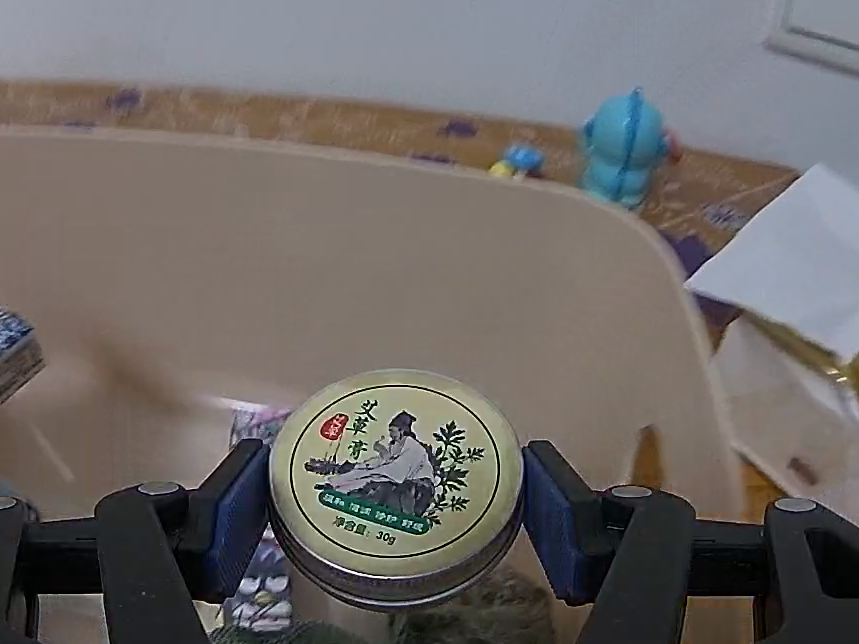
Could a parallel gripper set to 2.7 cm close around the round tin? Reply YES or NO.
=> NO
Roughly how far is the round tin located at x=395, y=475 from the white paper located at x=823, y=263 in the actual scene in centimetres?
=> 25.0 cm
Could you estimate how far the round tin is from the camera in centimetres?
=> 12.7 cm
